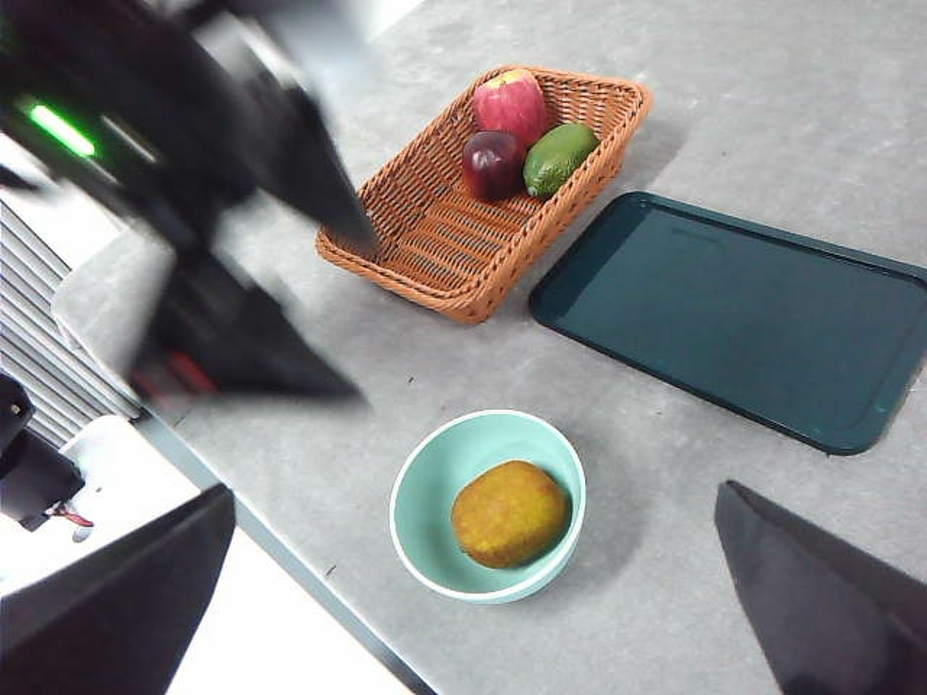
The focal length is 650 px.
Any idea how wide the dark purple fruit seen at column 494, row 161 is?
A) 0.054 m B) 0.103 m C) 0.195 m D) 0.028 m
A
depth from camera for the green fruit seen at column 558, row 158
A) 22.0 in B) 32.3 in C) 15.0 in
A
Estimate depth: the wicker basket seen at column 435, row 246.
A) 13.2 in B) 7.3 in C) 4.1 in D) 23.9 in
D
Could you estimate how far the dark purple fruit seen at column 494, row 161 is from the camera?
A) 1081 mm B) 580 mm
B
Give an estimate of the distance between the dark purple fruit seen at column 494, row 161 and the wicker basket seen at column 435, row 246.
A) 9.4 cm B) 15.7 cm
A
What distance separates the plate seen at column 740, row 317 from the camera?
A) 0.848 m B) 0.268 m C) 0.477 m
C
